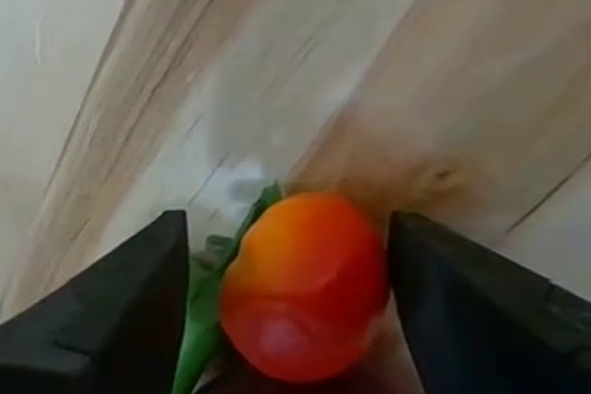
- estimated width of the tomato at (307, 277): 2.7 cm
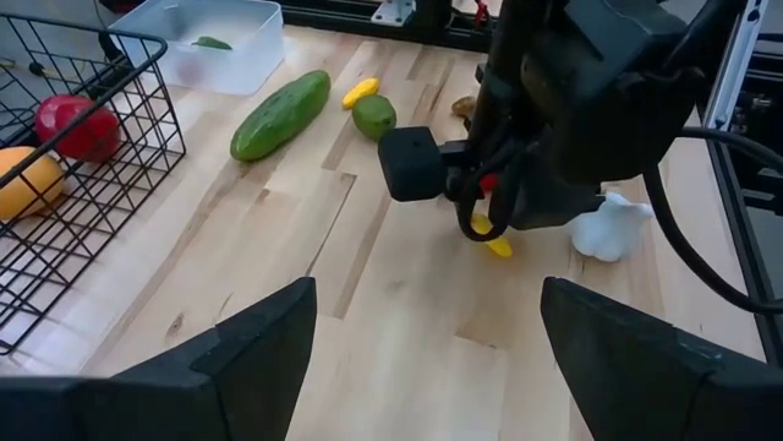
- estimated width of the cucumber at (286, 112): 5.1 cm
